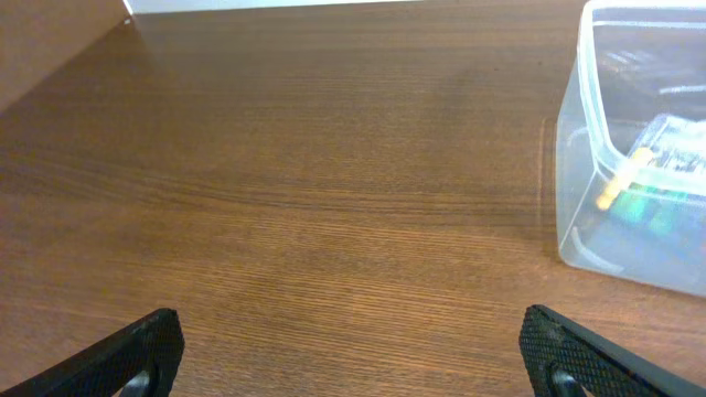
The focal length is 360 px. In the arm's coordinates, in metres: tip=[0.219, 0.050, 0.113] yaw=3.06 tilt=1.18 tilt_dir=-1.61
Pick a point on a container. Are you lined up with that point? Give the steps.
Container: at (631, 126)
Where the gripper would land if it went straight down: below the image
Gap right in the image ≈ 0.231 m
Gap up in the image ≈ 0.218 m
Image right, in the arm's axes = (cos(yaw), sin(yaw)) = (cos(3.06), sin(3.06)) = (-0.997, 0.082)
Image up, in the arm's axes = (-sin(yaw), cos(yaw)) = (-0.082, -0.997)
Move = gap right × image right + gap up × image up = 0.231 × (-0.997, 0.082) + 0.218 × (-0.082, -0.997) = (-0.248, -0.198) m
New position = tip + move = (0.219, 0.050) + (-0.248, -0.198) = (-0.029, -0.148) m
Distance to move = √((-0.248)² + (-0.198)²) = 0.317 m
Lined up (within 0.02 m)? 0.317 ≥ 0.02, so no
